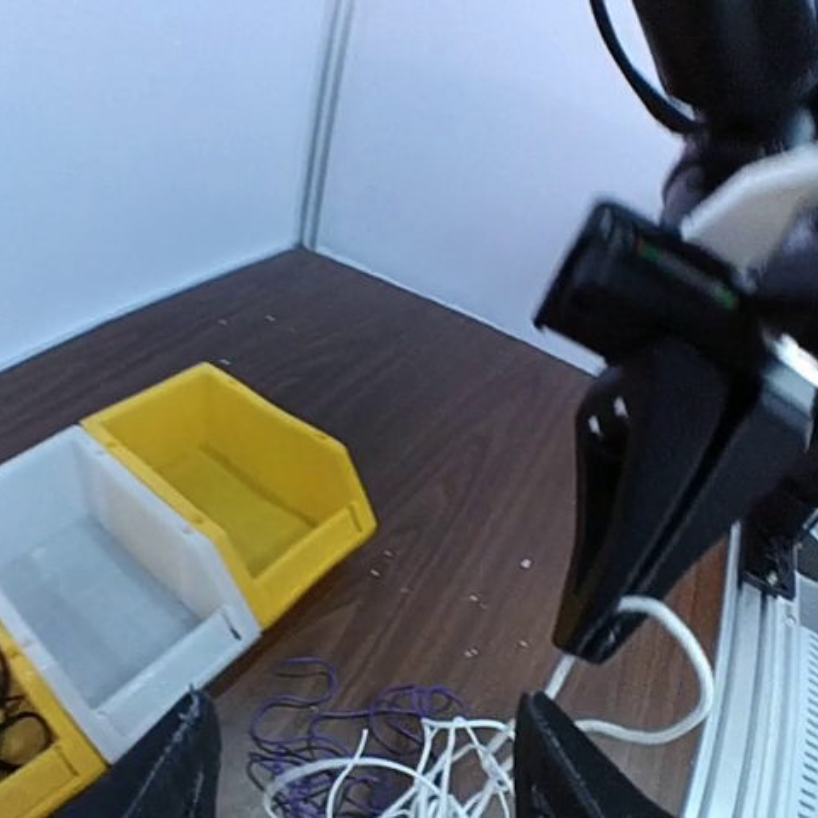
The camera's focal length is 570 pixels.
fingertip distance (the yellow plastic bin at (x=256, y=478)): 14.5 inches.
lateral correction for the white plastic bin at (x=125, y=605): Left: 6.3 inches.
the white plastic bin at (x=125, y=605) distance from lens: 13.6 inches.
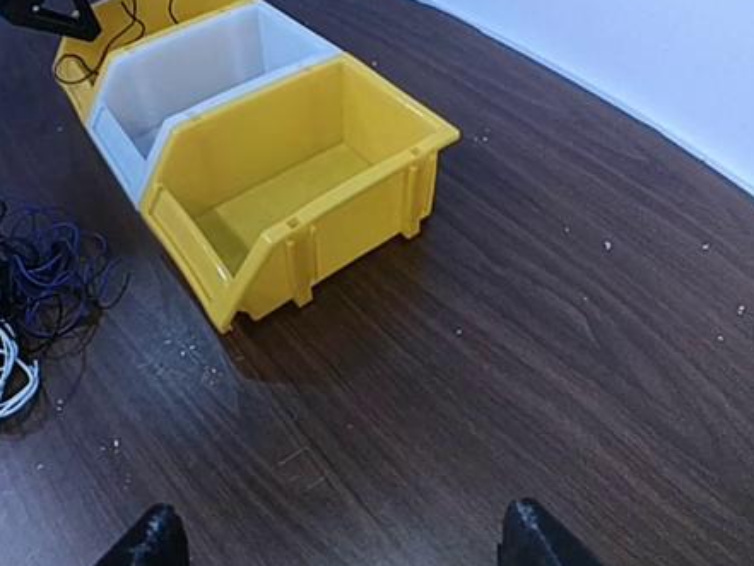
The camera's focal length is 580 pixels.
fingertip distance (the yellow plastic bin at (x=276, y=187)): 13.8 inches.
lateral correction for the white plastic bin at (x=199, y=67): Left: 4.7 inches.
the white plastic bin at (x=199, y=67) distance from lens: 18.8 inches.
